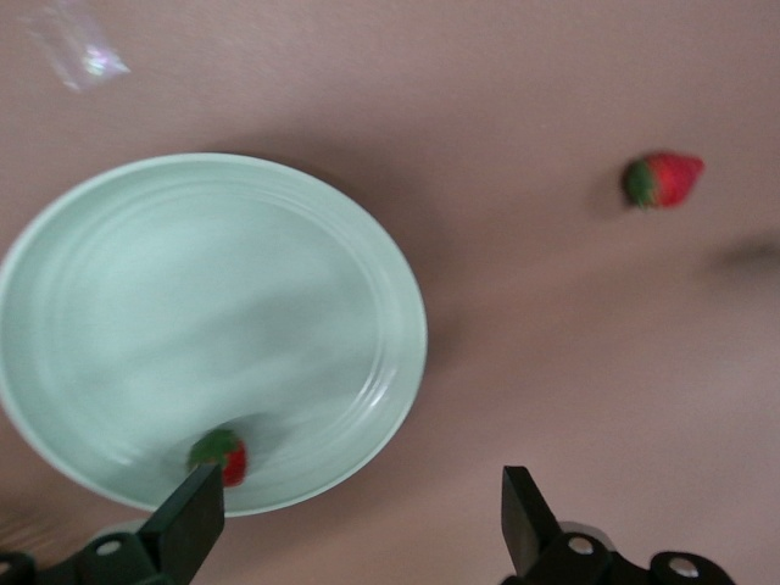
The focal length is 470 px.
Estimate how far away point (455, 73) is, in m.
0.229
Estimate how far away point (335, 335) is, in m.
0.259
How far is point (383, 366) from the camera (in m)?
0.265
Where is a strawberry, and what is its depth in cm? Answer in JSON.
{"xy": [221, 445], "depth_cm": 25.7}
